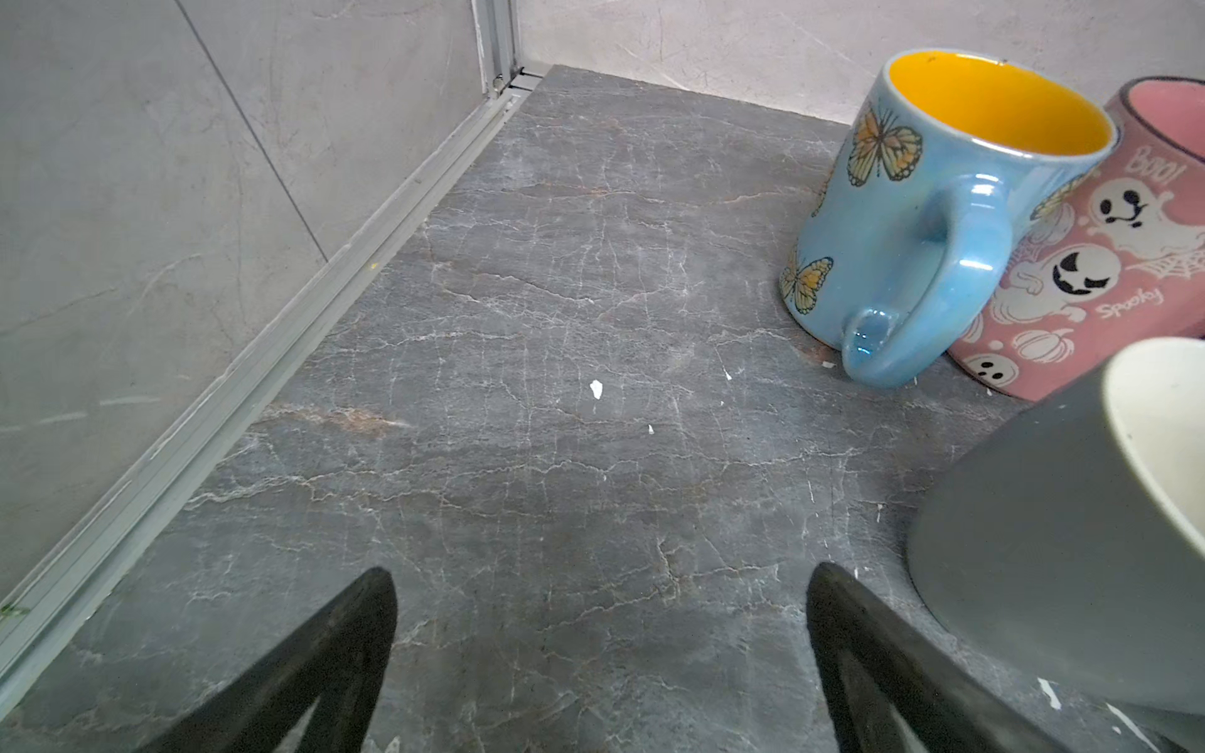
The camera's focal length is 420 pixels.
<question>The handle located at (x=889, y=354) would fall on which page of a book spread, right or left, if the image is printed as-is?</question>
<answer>right</answer>
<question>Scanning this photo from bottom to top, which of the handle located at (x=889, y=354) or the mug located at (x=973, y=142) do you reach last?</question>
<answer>the mug</answer>
